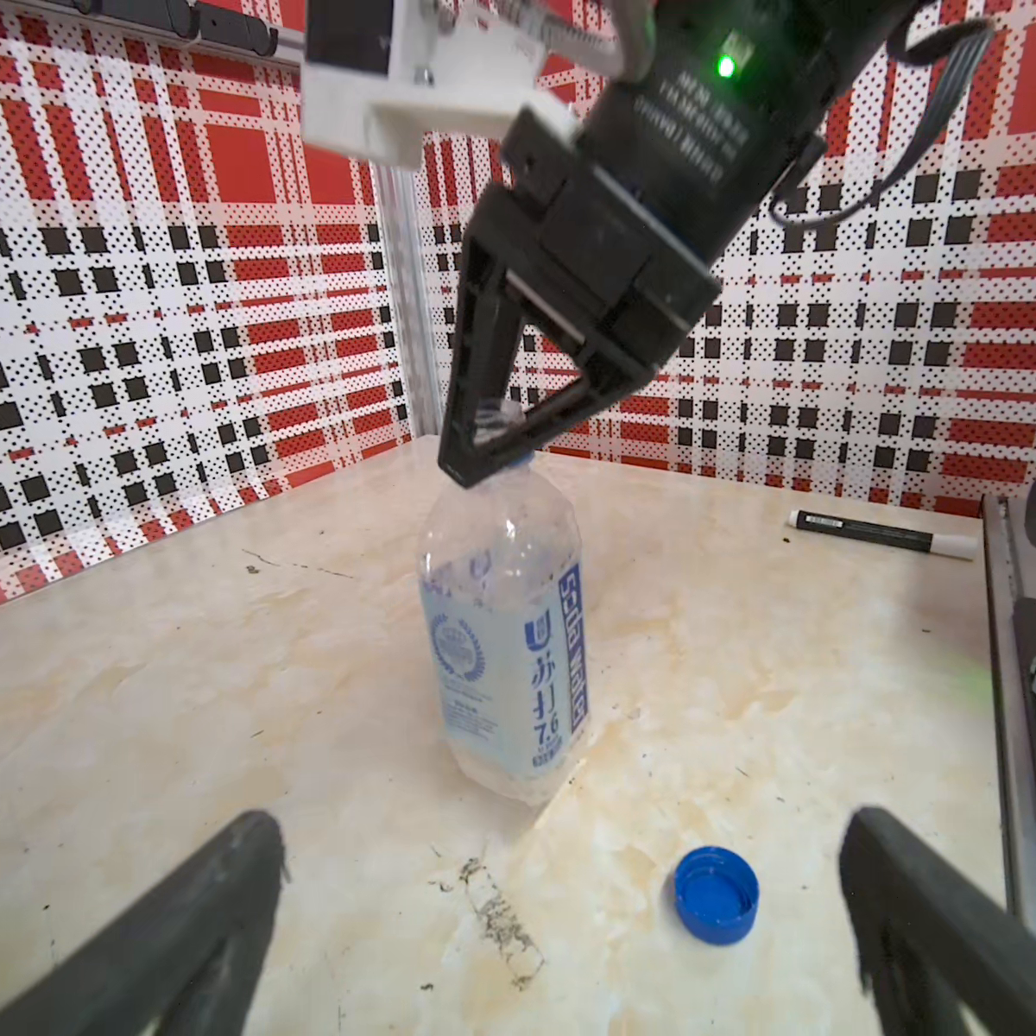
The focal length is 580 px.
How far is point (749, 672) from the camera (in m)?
0.362
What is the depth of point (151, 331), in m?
0.607
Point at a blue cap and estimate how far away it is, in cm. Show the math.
Pixel: (714, 893)
Endpoints: (674, 896), (759, 896)
Apparent size = 759 − 674 = 85 px
Actual size ≈ 3.3 cm
Distance = focal length × actual size ÷ apparent size = 580 × 3.3 ÷ 85 = 22.5 cm
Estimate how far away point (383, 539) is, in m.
0.571
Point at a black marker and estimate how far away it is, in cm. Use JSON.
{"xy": [882, 532], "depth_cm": 49.9}
